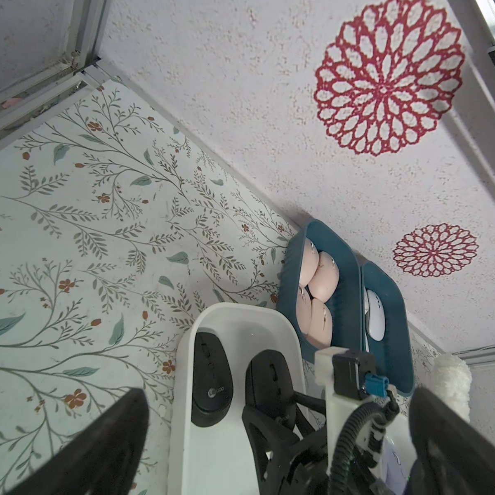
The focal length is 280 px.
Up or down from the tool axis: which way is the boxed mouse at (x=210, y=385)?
down
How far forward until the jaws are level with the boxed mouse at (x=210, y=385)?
0.152 m
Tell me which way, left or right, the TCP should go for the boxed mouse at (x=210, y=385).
left
